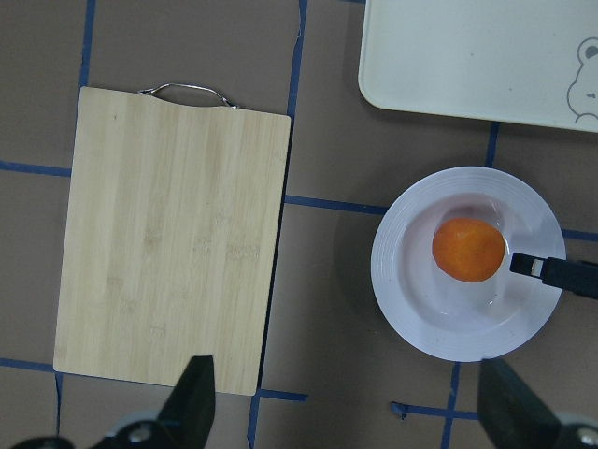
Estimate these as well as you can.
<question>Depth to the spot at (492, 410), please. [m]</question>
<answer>Approximately 0.136 m</answer>
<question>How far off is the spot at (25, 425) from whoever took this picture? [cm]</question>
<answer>Approximately 53.6 cm</answer>
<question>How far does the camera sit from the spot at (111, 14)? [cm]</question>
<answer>Approximately 50.1 cm</answer>
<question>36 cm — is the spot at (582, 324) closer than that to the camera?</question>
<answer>No</answer>
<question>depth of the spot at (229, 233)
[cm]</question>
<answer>Approximately 51.5 cm</answer>
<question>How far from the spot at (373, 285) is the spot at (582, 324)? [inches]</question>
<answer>Approximately 10.8 in</answer>
